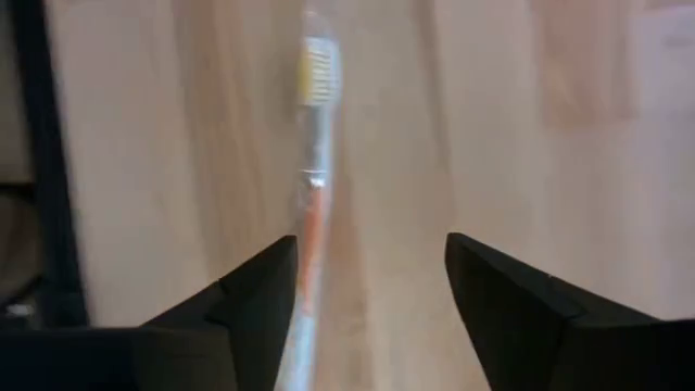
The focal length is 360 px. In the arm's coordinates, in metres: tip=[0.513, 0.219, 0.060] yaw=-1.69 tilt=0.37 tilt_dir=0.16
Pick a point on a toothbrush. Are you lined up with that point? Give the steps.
Toothbrush: at (319, 64)
Where the gripper would land: (381, 230)
Gap right in the picture ≈ -0.028 m
Gap up in the picture ≈ 0.077 m
Picture right, in the arm's axes = (cos(yaw), sin(yaw)) = (cos(-1.69), sin(-1.69)) = (-0.119, -0.993)
Picture up, in the arm's axes = (-sin(yaw), cos(yaw)) = (0.993, -0.119)
Move = gap right × picture right + gap up × picture up = -0.028 × (-0.119, -0.993) + 0.077 × (0.993, -0.119) = (0.080, 0.019) m
Target = tip + move = (0.513, 0.219) + (0.080, 0.019) = (0.593, 0.238) m
Distance to move = √(0.080² + 0.019²) = 0.082 m
Lined up (within 0.02 m)? 0.082 ≥ 0.02, so no
